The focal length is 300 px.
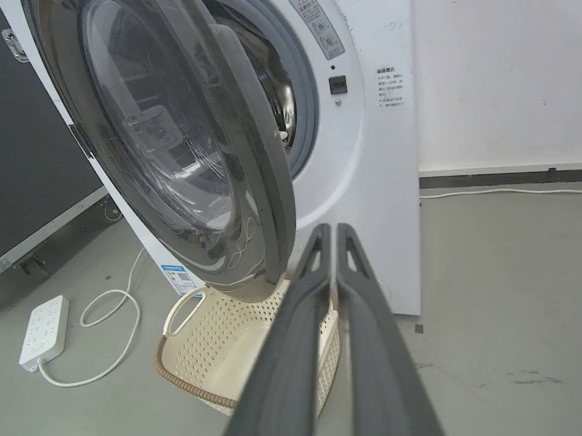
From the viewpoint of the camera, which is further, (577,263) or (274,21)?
(577,263)

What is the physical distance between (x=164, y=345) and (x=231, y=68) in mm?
506

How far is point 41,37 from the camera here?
0.441 metres

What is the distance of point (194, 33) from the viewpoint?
0.184 metres

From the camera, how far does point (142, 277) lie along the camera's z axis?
99.4cm

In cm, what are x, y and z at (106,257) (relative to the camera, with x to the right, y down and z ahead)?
(-67.8, 14.4, 116.6)

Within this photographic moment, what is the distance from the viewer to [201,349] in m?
0.613

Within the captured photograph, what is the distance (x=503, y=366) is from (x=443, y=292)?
0.608 ft

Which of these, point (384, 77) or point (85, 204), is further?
point (85, 204)

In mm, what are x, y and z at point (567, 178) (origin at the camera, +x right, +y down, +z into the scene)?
(814, -118, 772)

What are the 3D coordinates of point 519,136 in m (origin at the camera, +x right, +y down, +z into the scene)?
(0.652, -0.235, 0.770)

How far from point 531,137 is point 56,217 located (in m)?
1.570

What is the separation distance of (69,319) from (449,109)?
4.114 feet

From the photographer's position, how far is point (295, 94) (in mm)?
406

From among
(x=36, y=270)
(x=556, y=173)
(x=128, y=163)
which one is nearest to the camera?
(x=128, y=163)

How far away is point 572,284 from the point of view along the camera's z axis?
54.7cm

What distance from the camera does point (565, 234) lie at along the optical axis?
650mm

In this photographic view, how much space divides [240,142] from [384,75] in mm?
227

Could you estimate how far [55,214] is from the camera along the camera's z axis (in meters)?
1.122

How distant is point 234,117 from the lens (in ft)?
0.656

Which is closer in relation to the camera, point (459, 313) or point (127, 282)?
point (459, 313)

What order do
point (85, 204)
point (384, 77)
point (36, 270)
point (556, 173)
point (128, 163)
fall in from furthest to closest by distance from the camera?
1. point (85, 204)
2. point (36, 270)
3. point (556, 173)
4. point (128, 163)
5. point (384, 77)

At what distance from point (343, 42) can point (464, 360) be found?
0.559 m
